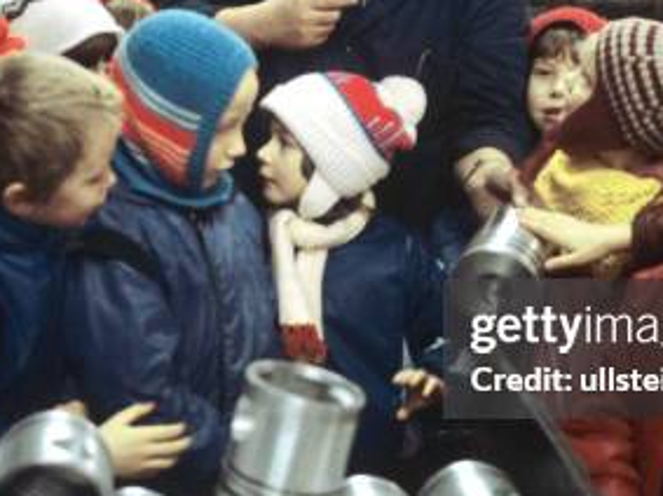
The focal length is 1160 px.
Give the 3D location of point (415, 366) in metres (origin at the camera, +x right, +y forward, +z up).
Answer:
(0.11, 1.57, -0.16)

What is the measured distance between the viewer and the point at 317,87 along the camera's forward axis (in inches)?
55.2

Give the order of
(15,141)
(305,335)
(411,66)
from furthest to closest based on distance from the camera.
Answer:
(411,66) → (305,335) → (15,141)

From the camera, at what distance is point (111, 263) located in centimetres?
124

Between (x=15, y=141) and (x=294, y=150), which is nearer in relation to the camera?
(x=15, y=141)

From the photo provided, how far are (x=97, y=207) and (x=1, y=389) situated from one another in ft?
0.70

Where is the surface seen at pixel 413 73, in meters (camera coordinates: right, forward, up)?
(0.12, 1.69, 0.26)

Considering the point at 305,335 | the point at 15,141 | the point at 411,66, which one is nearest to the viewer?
the point at 15,141

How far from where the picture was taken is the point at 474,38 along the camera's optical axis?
66.5 inches

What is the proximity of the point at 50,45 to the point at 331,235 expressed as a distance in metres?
0.46

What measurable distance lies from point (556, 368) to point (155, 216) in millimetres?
483

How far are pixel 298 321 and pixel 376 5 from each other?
0.53m

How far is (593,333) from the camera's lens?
1.32 m

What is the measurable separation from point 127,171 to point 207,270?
0.46 ft

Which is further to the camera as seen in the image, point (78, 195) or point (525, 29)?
point (525, 29)

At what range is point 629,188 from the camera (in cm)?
147

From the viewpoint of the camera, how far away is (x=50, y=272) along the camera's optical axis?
120 centimetres

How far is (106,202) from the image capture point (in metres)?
1.27

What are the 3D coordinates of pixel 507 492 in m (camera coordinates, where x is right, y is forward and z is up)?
(0.17, 1.15, -0.24)

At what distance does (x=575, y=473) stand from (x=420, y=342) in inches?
21.1

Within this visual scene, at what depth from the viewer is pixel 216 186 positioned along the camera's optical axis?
133 centimetres

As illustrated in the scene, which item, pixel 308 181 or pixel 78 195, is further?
pixel 308 181

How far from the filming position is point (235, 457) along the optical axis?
106 cm
